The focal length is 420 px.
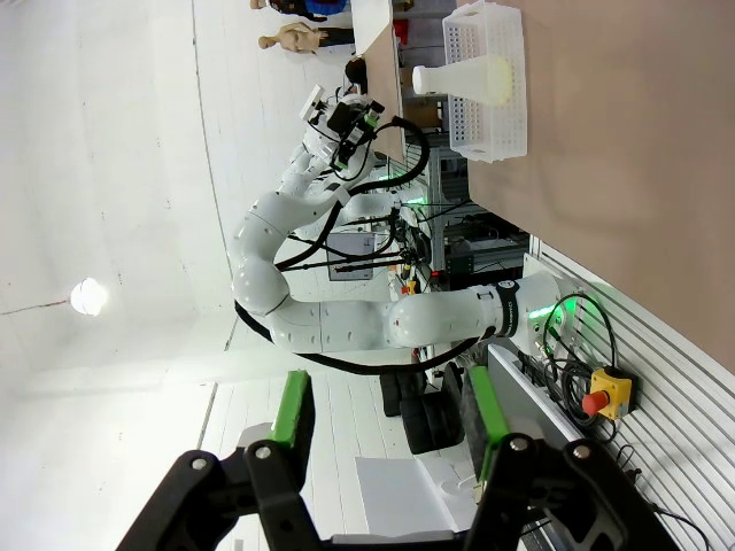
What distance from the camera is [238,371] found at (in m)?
3.411

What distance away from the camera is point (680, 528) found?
47.2cm

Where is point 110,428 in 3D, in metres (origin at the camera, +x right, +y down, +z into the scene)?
(-2.017, 1.154, 2.657)

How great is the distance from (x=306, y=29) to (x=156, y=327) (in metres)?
3.356

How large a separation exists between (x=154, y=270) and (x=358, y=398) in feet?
8.361

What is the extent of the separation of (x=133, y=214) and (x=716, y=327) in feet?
14.534

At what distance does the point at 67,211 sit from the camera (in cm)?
352.9

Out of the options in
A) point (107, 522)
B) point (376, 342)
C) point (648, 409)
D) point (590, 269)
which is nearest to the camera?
point (590, 269)

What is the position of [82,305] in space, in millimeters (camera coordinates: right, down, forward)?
(-2971, 262, 3575)

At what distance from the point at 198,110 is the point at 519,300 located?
3666 millimetres

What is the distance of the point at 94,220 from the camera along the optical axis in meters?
3.642

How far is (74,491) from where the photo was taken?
6.672 feet

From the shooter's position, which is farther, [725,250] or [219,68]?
[219,68]

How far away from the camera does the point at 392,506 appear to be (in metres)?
1.125

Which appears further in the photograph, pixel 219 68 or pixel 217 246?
pixel 217 246

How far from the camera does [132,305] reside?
13.293 ft

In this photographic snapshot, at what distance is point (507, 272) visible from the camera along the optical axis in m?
2.601
